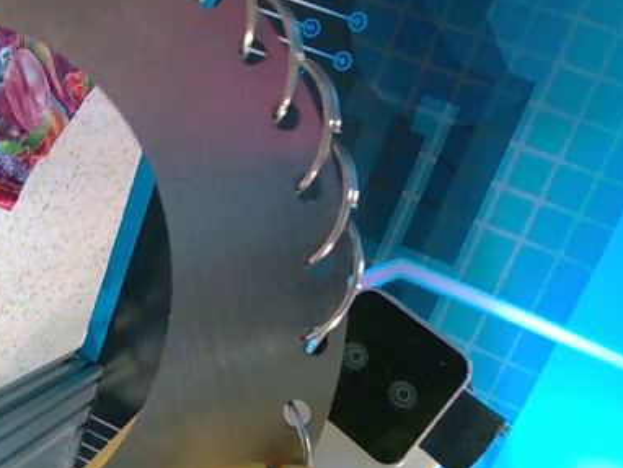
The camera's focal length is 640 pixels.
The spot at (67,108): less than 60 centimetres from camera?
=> yes
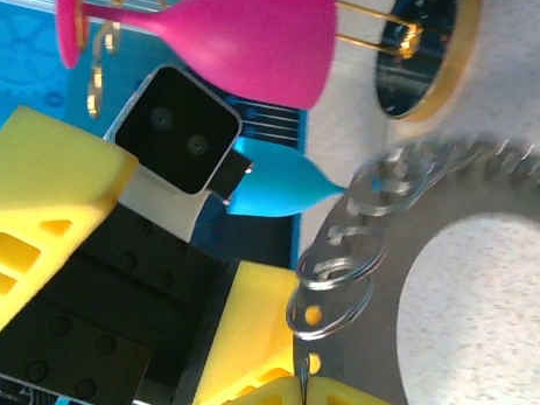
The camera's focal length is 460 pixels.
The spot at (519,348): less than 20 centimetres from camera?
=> no
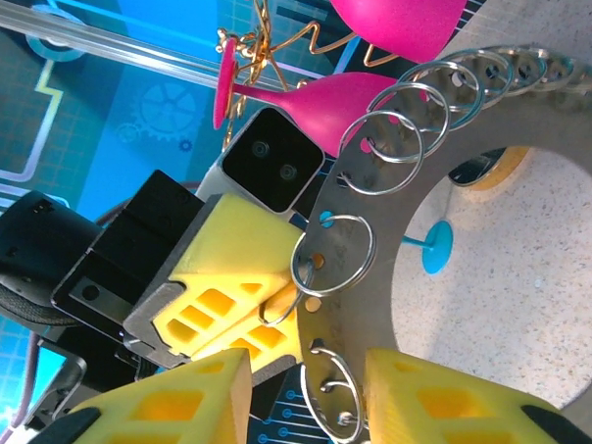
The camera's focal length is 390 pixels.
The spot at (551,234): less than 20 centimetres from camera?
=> no
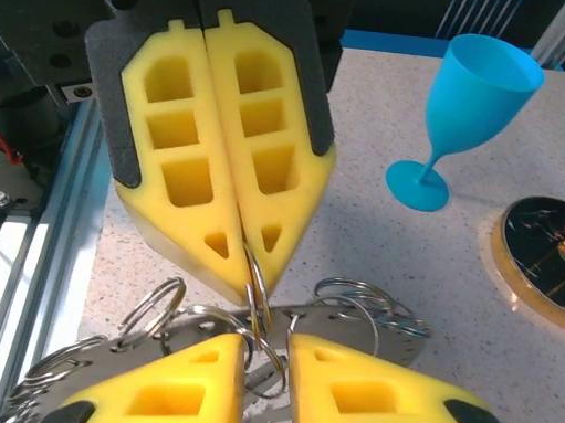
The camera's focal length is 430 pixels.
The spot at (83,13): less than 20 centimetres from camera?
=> yes
